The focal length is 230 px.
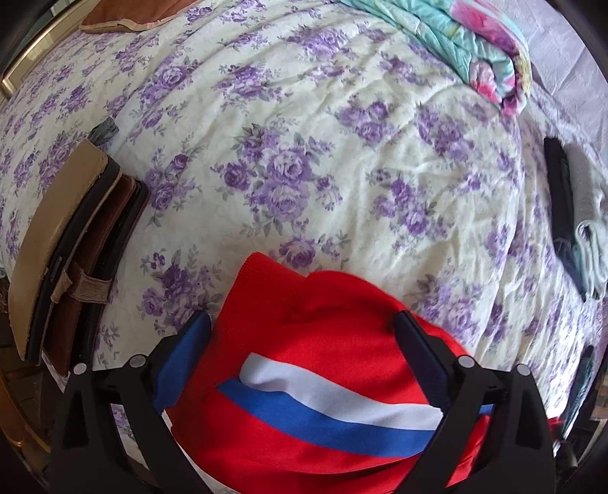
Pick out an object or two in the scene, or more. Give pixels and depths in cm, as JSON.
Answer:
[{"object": "floral bedspread", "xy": [304, 133], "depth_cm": 14.8}]

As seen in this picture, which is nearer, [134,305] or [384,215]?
[134,305]

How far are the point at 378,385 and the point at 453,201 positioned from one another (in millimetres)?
143

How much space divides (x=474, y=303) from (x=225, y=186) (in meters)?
0.19

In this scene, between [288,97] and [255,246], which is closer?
[255,246]

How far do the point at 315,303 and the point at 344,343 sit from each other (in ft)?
0.08

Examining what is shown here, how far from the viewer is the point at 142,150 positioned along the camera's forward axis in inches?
5.26

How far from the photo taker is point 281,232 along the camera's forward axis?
0.439ft

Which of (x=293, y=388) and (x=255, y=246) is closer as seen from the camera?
(x=293, y=388)

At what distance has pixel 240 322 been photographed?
0.11 metres

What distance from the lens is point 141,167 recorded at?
13.3cm

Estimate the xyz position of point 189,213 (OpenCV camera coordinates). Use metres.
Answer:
(-0.067, -0.022, 0.128)

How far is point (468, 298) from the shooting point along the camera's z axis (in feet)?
0.45

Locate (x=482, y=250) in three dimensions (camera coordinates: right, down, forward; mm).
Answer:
(144, 0, 146)

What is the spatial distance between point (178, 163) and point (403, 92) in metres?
0.20

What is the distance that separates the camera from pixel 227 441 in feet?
0.28

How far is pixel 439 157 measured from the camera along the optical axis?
0.522 feet

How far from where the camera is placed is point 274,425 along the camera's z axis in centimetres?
9.1
